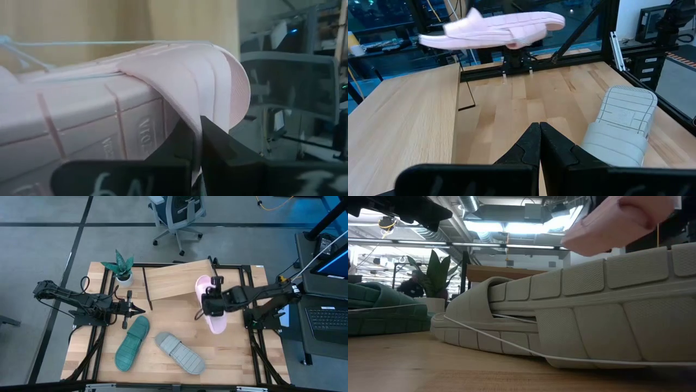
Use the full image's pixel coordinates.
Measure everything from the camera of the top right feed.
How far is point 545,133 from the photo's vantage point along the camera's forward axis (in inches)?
3.41

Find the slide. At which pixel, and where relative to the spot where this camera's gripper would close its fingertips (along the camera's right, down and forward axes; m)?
[492,27], offset (-0.073, -0.166, 0.247)

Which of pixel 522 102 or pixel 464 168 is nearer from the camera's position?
pixel 464 168

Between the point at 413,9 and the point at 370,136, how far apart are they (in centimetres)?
99.6

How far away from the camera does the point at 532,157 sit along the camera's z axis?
0.064m

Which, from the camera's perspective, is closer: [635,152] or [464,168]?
[464,168]

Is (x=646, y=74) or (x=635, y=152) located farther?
(x=646, y=74)

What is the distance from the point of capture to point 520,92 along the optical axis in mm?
594

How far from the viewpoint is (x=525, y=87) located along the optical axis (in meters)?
0.619

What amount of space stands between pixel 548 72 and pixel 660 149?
448mm

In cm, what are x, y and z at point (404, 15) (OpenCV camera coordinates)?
(-181.6, -127.4, 265.0)

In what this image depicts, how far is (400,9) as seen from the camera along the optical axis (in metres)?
2.605

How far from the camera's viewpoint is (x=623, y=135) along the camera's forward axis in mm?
304

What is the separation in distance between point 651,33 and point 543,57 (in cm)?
261.5

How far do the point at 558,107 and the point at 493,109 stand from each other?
7.61 inches

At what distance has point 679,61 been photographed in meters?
1.974

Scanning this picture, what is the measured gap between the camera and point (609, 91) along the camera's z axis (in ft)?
1.388

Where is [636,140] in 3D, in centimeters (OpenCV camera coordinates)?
(18.8, 6.8, 29.1)
